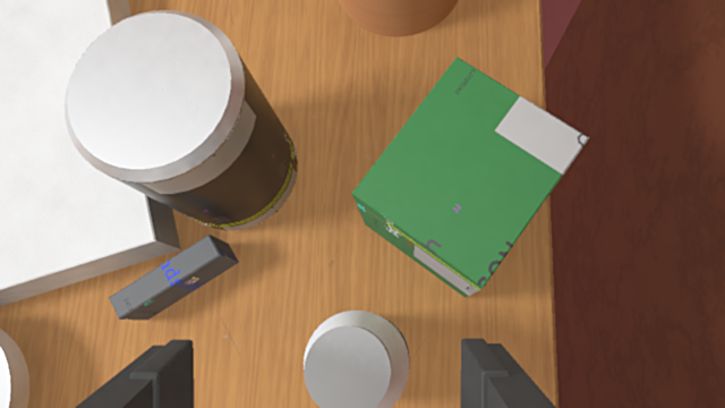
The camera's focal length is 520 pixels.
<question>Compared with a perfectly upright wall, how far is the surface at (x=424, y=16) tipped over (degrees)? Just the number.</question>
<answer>1</answer>
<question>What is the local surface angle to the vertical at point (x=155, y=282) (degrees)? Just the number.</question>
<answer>90</answer>
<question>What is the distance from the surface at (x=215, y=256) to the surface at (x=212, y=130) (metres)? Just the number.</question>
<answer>0.091</answer>
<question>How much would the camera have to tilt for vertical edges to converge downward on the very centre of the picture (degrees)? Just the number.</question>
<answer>14</answer>
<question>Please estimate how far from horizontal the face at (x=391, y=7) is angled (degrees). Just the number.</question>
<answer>90</answer>
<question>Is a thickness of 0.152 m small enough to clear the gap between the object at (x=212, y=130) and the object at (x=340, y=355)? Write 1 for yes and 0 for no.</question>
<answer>0</answer>
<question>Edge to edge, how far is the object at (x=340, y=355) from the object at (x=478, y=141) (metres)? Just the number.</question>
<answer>0.034</answer>
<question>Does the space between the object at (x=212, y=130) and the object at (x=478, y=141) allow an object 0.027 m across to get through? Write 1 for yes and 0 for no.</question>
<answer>1</answer>
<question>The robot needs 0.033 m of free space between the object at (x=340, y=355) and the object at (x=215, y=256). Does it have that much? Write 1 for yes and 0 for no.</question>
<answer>1</answer>
